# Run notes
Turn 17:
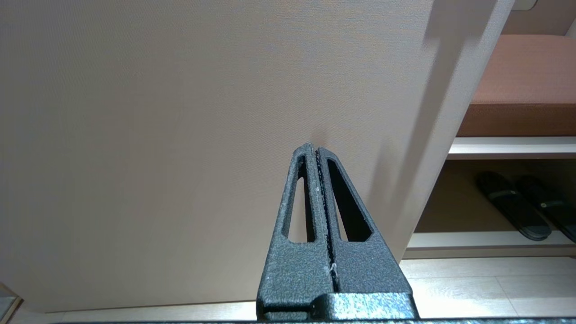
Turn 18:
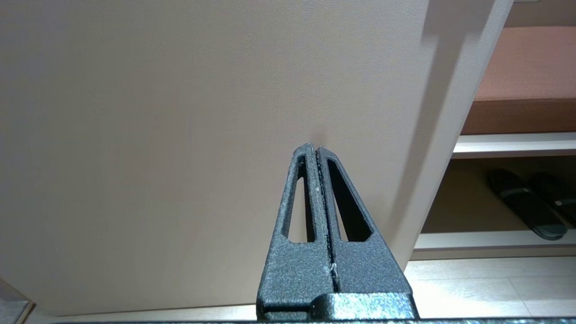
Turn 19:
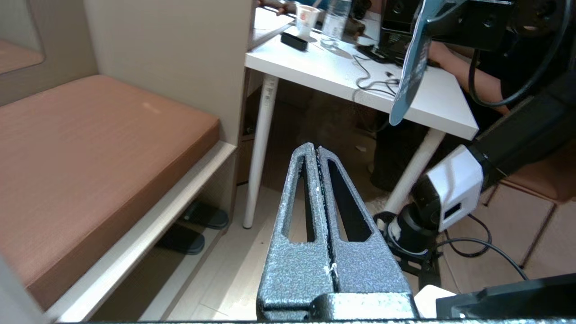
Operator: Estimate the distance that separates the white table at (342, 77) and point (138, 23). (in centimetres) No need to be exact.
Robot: 56
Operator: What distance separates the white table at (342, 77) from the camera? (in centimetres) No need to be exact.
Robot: 75
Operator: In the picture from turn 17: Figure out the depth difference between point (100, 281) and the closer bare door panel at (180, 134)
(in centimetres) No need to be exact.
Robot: 28
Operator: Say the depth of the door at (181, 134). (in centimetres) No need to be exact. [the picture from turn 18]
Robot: 44
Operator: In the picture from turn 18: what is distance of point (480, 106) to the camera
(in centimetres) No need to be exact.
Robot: 58
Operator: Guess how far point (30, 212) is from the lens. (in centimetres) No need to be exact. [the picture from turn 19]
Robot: 49
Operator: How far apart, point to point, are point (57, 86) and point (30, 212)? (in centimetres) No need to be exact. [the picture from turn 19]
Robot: 48
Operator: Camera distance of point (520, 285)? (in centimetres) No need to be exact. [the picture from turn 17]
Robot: 82
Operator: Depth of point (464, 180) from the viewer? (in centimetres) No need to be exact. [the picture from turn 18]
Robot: 99
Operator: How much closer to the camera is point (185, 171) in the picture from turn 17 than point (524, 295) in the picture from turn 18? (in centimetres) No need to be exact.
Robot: 28
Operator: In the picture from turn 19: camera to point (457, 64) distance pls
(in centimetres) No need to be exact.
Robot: 95
